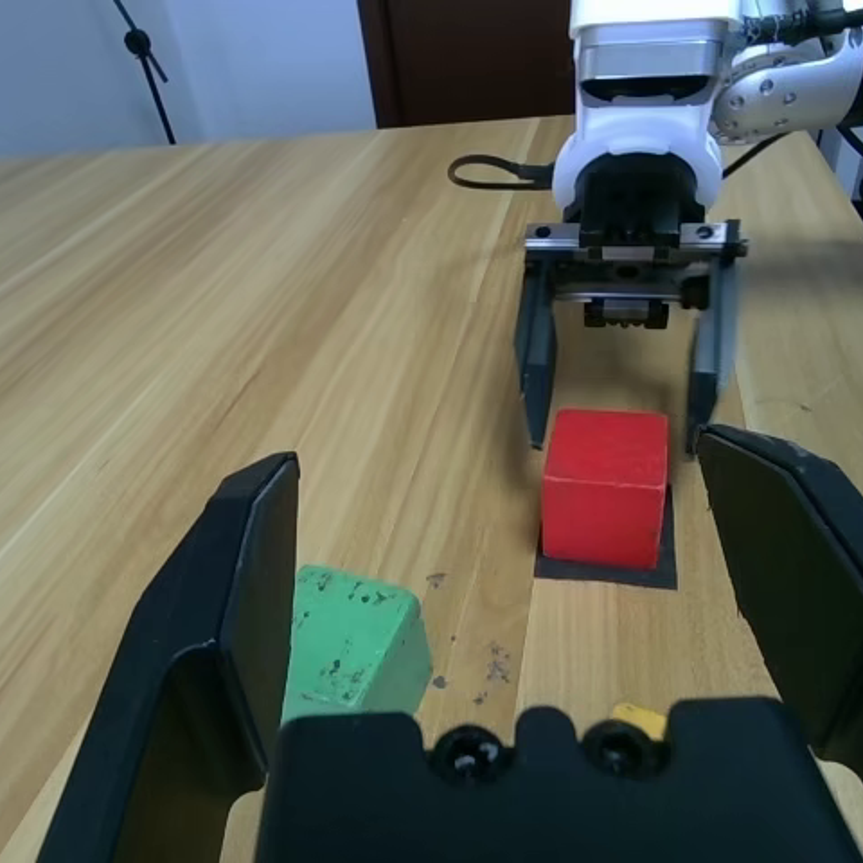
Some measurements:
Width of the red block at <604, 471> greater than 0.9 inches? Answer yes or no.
Yes.

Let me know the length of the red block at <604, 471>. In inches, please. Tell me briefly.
2.2 inches end to end.

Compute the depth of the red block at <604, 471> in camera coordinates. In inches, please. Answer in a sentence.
That's 9.6 inches.

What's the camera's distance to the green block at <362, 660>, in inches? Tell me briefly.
Maybe 7.6 inches.

